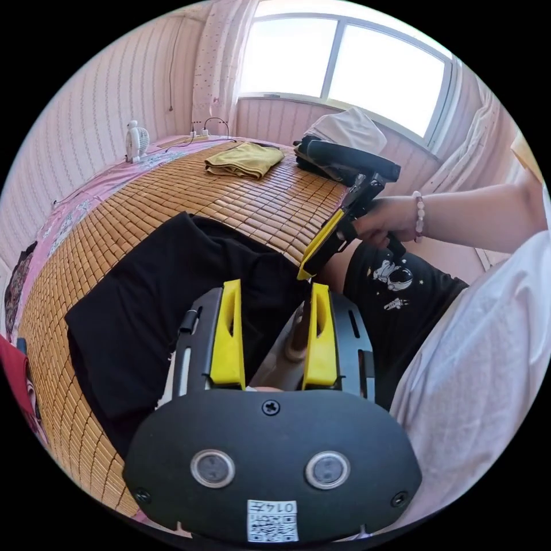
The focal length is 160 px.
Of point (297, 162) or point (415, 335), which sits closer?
point (415, 335)

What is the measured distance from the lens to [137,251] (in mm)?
249

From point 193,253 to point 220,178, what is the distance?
416 millimetres

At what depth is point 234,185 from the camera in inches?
18.57

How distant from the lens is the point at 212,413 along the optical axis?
4.1cm

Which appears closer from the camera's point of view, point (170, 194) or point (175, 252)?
point (175, 252)

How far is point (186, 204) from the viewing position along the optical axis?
39.7 cm

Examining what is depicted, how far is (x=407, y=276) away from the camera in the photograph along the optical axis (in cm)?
21.3

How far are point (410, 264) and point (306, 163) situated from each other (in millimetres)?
646

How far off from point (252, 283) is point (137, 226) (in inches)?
15.72

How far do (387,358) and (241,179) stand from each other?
633 mm

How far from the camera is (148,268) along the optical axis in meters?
0.242

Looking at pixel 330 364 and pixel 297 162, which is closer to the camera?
pixel 330 364

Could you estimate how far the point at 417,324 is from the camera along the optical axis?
6.66 inches

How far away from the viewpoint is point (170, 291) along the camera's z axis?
23.5cm

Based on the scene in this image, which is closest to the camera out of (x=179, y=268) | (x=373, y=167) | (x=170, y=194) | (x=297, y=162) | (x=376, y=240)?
(x=373, y=167)

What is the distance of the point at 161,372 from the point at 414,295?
392 mm

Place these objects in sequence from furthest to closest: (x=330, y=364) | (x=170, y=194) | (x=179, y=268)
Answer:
(x=170, y=194), (x=179, y=268), (x=330, y=364)

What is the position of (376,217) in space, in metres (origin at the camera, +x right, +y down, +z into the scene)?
(0.123, -0.078, 0.169)

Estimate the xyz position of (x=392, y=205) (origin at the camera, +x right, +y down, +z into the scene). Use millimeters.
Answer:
(145, -94, 160)

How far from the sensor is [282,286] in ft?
0.913

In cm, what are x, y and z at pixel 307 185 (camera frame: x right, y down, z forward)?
(11.1, -35.5, 53.6)

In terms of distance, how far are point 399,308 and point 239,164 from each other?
0.641 meters
